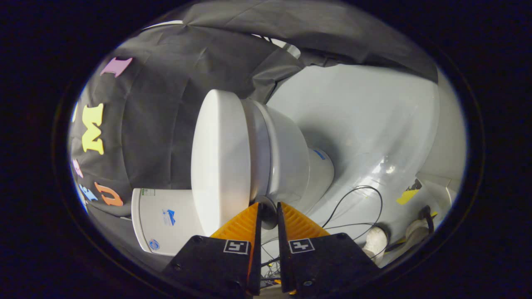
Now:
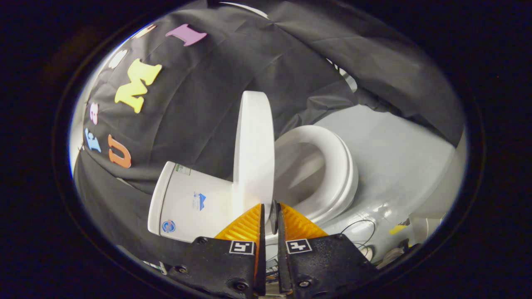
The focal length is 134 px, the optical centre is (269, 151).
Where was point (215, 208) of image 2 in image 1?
[185, 220]
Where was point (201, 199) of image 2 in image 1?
[171, 215]
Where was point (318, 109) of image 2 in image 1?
[266, 85]
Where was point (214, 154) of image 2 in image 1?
[184, 167]
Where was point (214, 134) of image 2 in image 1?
[174, 146]
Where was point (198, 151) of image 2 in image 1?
[167, 169]
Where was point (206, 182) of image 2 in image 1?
[171, 198]
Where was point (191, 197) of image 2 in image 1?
[161, 215]
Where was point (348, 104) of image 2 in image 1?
[295, 69]
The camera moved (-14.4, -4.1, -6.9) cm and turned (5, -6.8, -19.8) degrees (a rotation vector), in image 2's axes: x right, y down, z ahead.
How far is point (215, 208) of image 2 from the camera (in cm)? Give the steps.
In image 1: (185, 220)
Lens distortion: too large to triangulate
Depth by eye: about 43.9 cm
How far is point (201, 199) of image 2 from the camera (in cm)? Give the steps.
In image 1: (171, 215)
Lens distortion: too large to triangulate
Depth by eye: about 43.4 cm
